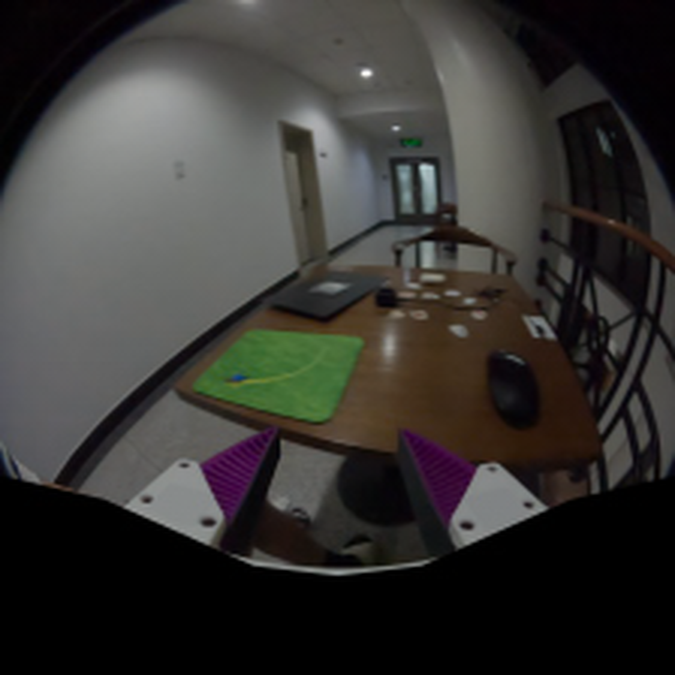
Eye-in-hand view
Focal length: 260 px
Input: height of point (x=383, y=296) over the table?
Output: 2.4 cm.
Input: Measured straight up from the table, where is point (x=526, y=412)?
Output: 2.3 cm.
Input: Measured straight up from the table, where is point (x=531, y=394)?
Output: 4.2 cm.
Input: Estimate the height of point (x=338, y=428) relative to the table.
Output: 0.0 cm.
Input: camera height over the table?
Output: 26.0 cm.
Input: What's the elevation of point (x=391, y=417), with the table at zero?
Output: 0.0 cm.
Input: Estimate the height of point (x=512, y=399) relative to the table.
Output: 3.1 cm.
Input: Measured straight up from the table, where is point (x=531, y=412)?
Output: 2.0 cm.
